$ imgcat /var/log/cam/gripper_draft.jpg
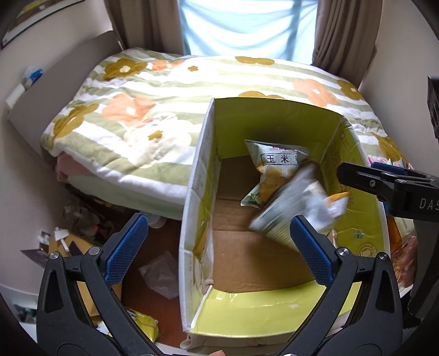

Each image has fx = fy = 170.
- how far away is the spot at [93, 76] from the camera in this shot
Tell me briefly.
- Estimated at 0.667 m.
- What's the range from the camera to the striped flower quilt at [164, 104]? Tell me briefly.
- Somewhere near 0.693 m.
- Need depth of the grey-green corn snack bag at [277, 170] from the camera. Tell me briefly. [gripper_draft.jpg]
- The depth is 0.245 m.
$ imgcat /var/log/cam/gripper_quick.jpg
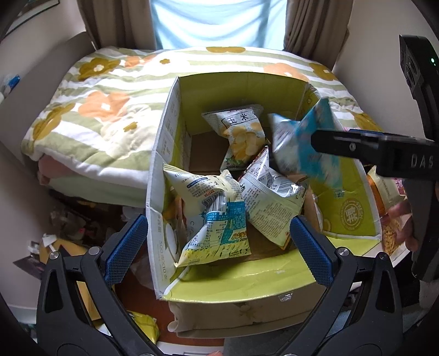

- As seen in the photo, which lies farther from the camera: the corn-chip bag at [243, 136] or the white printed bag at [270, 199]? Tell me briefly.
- That's the corn-chip bag.
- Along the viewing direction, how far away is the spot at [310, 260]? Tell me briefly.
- I'd estimate 0.078 m.
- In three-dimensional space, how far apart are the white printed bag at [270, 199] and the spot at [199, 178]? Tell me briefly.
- The distance is about 0.100 m.
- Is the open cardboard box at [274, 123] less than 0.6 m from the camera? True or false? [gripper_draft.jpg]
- True.
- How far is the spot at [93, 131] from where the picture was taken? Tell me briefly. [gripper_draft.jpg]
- The depth is 0.474 m.
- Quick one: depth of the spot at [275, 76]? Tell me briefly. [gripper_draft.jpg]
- 0.856 m, roughly.
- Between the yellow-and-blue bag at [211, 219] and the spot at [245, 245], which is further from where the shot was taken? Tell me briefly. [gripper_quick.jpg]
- Looks like the spot at [245, 245].
